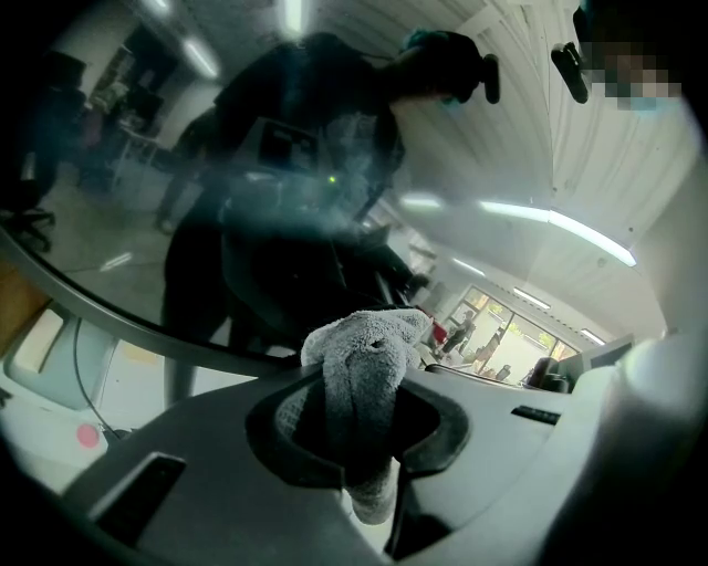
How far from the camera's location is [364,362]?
8.0cm

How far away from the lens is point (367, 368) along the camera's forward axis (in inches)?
3.11

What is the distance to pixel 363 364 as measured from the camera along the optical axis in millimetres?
80
